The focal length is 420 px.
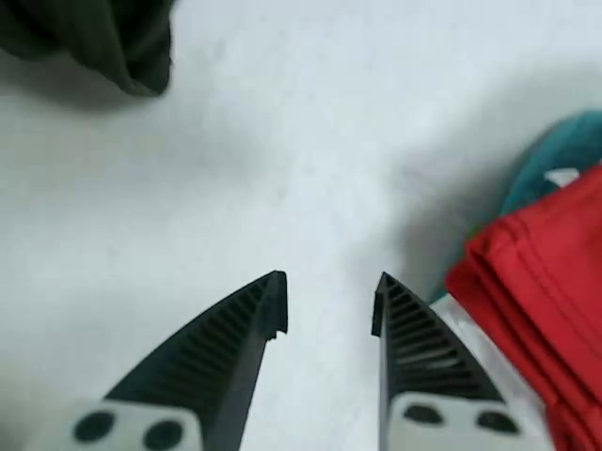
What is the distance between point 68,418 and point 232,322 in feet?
0.14

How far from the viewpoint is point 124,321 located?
173 millimetres

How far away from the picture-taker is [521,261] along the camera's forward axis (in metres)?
0.15

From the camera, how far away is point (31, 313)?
0.17 m

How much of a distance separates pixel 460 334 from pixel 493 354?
14 millimetres

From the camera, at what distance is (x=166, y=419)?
7.3cm

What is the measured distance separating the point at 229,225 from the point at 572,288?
0.446 feet

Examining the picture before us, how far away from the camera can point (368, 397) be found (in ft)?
0.65

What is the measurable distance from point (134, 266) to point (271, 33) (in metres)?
0.11

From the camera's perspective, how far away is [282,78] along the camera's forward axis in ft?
0.60

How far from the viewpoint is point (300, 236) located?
0.19 m

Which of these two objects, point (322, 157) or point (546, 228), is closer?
point (546, 228)

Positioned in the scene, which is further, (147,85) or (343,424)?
(343,424)

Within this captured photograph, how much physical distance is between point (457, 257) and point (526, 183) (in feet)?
0.15

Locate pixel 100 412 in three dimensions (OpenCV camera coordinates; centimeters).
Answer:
(-3.7, 3.3, 7.4)

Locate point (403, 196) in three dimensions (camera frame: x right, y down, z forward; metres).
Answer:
(0.044, -0.014, 0.198)

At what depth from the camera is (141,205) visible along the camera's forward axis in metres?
0.17

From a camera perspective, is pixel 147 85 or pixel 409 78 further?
pixel 409 78

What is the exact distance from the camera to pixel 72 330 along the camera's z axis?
16.9 cm

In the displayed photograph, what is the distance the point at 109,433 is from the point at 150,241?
112mm

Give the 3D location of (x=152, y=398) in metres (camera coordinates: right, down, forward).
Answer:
(-0.030, 0.033, 0.082)
